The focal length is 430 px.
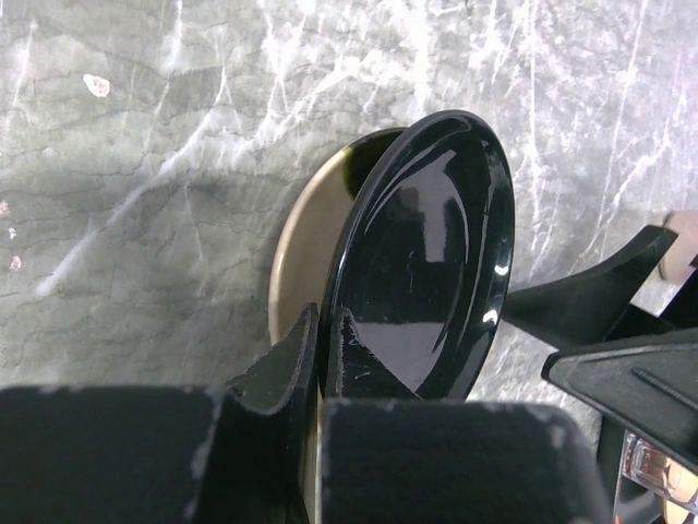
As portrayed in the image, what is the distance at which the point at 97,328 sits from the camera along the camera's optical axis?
0.14 metres

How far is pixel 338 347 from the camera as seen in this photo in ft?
0.34

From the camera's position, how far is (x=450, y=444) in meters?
0.03

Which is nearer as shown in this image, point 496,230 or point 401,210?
point 401,210

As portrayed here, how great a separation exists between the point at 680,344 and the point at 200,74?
217 mm

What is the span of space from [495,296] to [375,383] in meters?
0.17

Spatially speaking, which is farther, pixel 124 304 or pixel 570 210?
pixel 570 210

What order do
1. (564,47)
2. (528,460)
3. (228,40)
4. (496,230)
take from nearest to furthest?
(528,460), (228,40), (496,230), (564,47)

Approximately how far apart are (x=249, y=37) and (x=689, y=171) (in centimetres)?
57.4

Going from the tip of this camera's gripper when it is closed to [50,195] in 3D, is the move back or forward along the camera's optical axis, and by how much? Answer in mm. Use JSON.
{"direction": "back", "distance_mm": 22}

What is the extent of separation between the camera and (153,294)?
0.15 metres

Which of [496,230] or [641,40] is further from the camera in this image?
[641,40]

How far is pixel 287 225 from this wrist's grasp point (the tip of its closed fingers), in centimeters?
4.3

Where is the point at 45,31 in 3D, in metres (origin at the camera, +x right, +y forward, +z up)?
(-0.088, 0.123, 0.068)

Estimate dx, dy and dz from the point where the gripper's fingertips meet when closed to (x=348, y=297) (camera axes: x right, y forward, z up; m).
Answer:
(0.006, 0.014, 0.005)

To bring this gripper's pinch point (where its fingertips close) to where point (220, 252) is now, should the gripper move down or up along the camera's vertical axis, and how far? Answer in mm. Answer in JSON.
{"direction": "up", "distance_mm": 22}

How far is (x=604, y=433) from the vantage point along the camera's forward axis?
407 mm

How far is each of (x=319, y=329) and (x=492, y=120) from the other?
0.652 ft

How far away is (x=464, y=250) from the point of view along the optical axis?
221mm

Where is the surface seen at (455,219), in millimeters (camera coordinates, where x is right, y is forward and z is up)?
(53, 209, 22)

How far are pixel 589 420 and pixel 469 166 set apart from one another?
12.66 inches

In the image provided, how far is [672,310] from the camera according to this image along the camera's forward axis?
0.828 feet

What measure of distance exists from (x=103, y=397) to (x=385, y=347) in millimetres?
162

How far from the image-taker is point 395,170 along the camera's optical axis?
0.15 metres

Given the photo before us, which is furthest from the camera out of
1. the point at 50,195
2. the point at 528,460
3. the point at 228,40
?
the point at 228,40

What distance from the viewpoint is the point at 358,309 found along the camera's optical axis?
0.17 m

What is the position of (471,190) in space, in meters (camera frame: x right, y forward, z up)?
(0.060, 0.207, 0.036)
